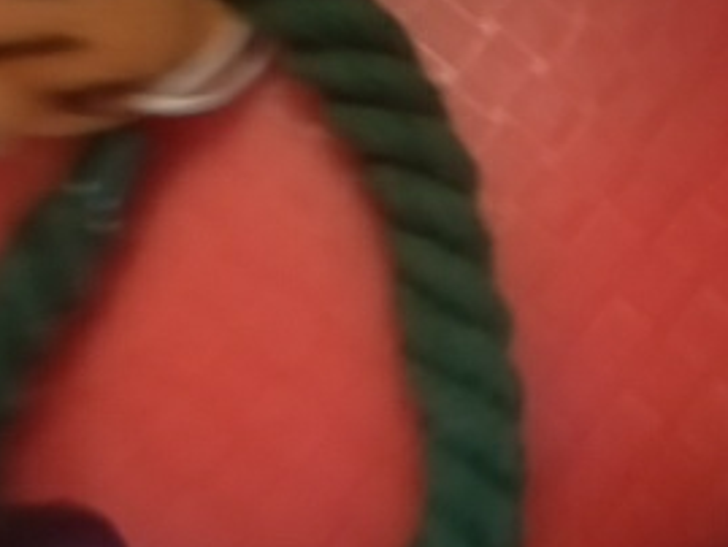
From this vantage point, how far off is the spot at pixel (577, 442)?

roughly 4.3 inches

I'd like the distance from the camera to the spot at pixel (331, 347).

roughly 4.4 inches

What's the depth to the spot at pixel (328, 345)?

roughly 4.4 inches

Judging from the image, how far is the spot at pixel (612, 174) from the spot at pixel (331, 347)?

roughly 1.6 inches

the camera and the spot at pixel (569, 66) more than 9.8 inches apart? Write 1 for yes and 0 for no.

0

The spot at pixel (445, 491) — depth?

roughly 3.9 inches

